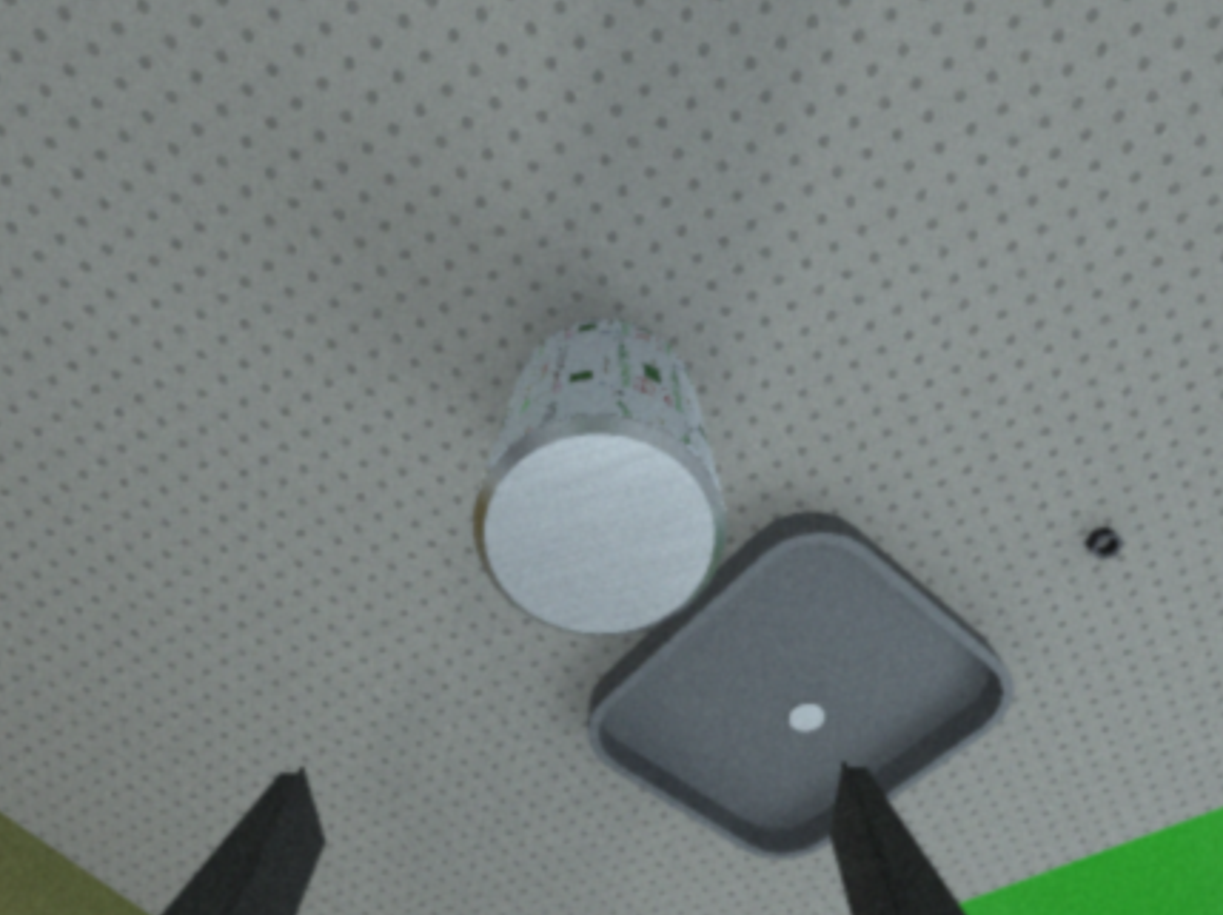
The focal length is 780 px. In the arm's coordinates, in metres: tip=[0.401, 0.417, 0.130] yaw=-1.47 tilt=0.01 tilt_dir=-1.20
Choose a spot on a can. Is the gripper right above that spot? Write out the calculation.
Can: pixel (600, 486)
Spot straight below the gripper: (593, 511)
Error right in the picture ≈ 0.003 m
Error up in the picture ≈ 0.008 m
Picture right, in the arm's axes = (cos(yaw), sin(yaw)) = (cos(-1.47), sin(-1.47)) = (0.101, -0.995)
Picture up, in the arm's axes = (-sin(yaw), cos(yaw)) = (0.995, 0.101)
Move = error right × picture right + error up × picture up = 0.003 × (0.101, -0.995) + 0.008 × (0.995, 0.101) = (0.008, -0.002) m
Target = tip + move = (0.401, 0.417) + (0.008, -0.002) = (0.409, 0.415) m
Length of the move = √(0.008² + (-0.002)²) = 0.008 m
Lined up (within 0.02 m)? 0.008 < 0.02, so yes
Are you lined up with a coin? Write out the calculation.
Coin: pixel (805, 716)
Spot straight below the gripper: (593, 511)
Error right in the picture ≈ 0.100 m
Error up in the picture ≈ -0.176 m
Picture right, in the arm's axes = (cos(yaw), sin(yaw)) = (cos(-1.47), sin(-1.47)) = (0.101, -0.995)
Picture up, in the arm's axes = (-sin(yaw), cos(yaw)) = (0.995, 0.101)
Move = error right × picture right + error up × picture up = 0.100 × (0.101, -0.995) + (-0.176) × (0.995, 0.101) = (-0.165, -0.117) m
Target = tip + move = (0.401, 0.417) + (-0.165, -0.117) = (0.236, 0.300) m
Length of the move = √((-0.165)² + (-0.117)²) = 0.202 m
Lined up (within 0.02 m)? 0.202 ≥ 0.02, so no
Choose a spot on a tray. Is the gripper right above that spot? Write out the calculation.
Tray: pixel (785, 659)
Spot straight below the gripper: (593, 511)
Error right in the picture ≈ 0.086 m
Error up in the picture ≈ -0.140 m
Picture right, in the arm's axes = (cos(yaw), sin(yaw)) = (cos(-1.47), sin(-1.47)) = (0.101, -0.995)
Picture up, in the arm's axes = (-sin(yaw), cos(yaw)) = (0.995, 0.101)
Move = error right × picture right + error up × picture up = 0.086 × (0.101, -0.995) + (-0.140) × (0.995, 0.101) = (-0.131, -0.100) m
Target = tip + move = (0.401, 0.417) + (-0.131, -0.100) = (0.270, 0.317) m
Length of the move = √((-0.131)² + (-0.100)²) = 0.165 m
Lined up (within 0.02 m)? 0.165 ≥ 0.02, so no
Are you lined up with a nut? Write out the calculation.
Nut: pixel (1107, 548)
Spot straight below the gripper: (593, 511)
Error right in the picture ≈ 0.229 m
Error up in the picture ≈ -0.080 m
Picture right, in the arm's axes = (cos(yaw), sin(yaw)) = (cos(-1.47), sin(-1.47)) = (0.101, -0.995)
Picture up, in the arm's axes = (-sin(yaw), cos(yaw)) = (0.995, 0.101)
Move = error right × picture right + error up × picture up = 0.229 × (0.101, -0.995) + (-0.080) × (0.995, 0.101) = (-0.056, -0.236) m
Target = tip + move = (0.401, 0.417) + (-0.056, -0.236) = (0.345, 0.181) m
Length of the move = √((-0.056)² + (-0.236)²) = 0.243 m
Lined up (within 0.02 m)? 0.243 ≥ 0.02, so no
